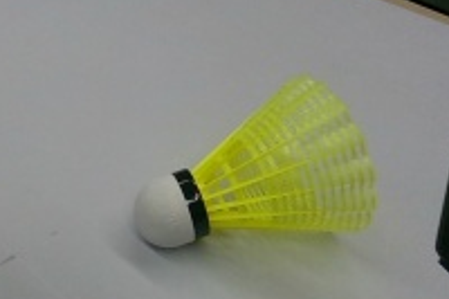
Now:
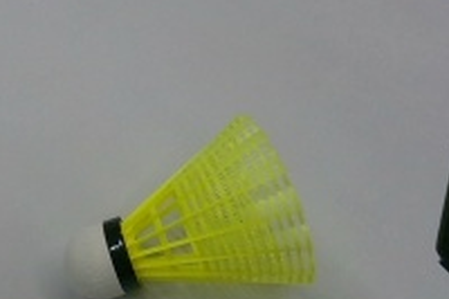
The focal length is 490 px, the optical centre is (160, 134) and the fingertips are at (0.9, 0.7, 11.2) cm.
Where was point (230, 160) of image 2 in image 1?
[291, 107]
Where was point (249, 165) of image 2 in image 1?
[310, 109]
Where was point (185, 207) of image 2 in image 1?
[252, 151]
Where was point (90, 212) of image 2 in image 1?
[150, 172]
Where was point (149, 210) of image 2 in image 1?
[215, 158]
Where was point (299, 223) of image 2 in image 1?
[362, 155]
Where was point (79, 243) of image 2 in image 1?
[154, 186]
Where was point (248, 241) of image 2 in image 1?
[314, 175]
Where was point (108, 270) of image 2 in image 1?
[183, 210]
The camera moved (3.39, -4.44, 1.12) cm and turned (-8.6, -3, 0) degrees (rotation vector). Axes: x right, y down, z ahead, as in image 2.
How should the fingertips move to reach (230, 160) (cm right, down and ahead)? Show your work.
In image 1: (291, 107)
Lens distortion: small
With the camera's turn undone = (291, 107) rotated by (8.6, 3, 0) degrees = (322, 31)
Disparity in y = 31 − 160 = -129 px
Pixels from centre = 31 − 134 = -103 px
Depth = (focal length × move down − pixels from centre × move ahead) / disparity = (490 × (-4.44) − (-103) × 1.12) / (-129) = (-2175.6 − (-115.36)) / (-129) = -2060.24 / (-129) = 16.0 cm
Right of the camera = (x − centre x) × depth / focal length = (230 − 160) × 16.0 / 490 = 2.3 cm
Down from the camera = (y − centre y) × depth / focal length = (160 − 134) × 16.0 / 490 = 0.8 cm
Offset = (right, down, depth) − fingertips = (2.3, 0.8, 16.0) − (0.9, 0.7, 11.2) = (1.4, 0.1, 4.8) cm
Between the fingers? no
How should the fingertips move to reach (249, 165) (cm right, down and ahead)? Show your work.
In image 1: (310, 109)
Lens distortion: small
With the camera's turn undone = (310, 109) rotated by (8.6, 3, 0) degrees = (342, 33)
Disparity in y = 33 − 165 = -132 px
Pixels from centre = 33 − 134 = -101 px
Depth = (focal length × move down − pixels from centre × move ahead) / disparity = (490 × (-4.44) − (-101) × 1.12) / (-132) = (-2175.6 − (-113.12)) / (-132) = -2062.48 / (-132) = 15.6 cm
Right of the camera = (x − centre x) × depth / focal length = (249 − 160) × 15.6 / 490 = 2.8 cm
Down from the camera = (y − centre y) × depth / focal length = (165 − 134) × 15.6 / 490 = 1.0 cm
Offset = (right, down, depth) − fingertips = (2.8, 1.0, 15.6) − (0.9, 0.7, 11.2) = (1.9, 0.3, 4.4) cm
Between the fingers? no
